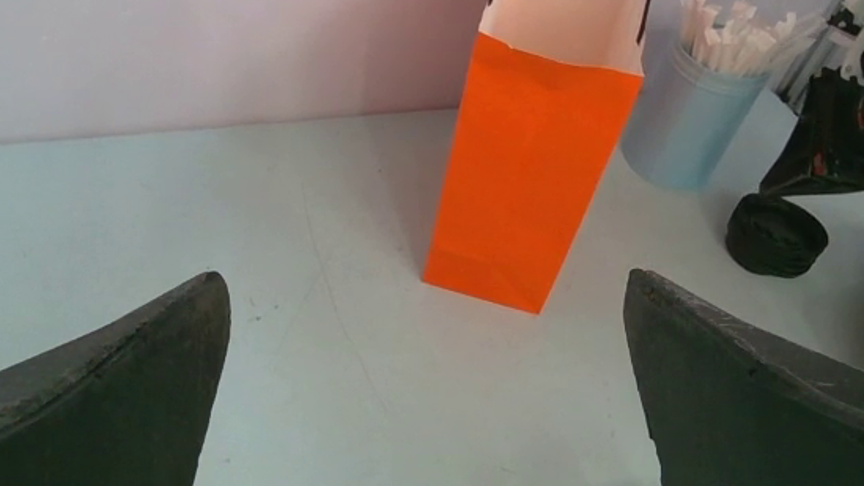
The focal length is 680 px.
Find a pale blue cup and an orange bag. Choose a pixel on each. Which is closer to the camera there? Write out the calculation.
Pale blue cup: pixel (696, 101), depth ≈ 68.8 cm
Orange bag: pixel (548, 84), depth ≈ 43.9 cm
Compare the depths: 43.9 < 68.8
Closer to the camera: orange bag
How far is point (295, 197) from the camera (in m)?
0.668
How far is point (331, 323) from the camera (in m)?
0.576
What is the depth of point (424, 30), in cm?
71.6
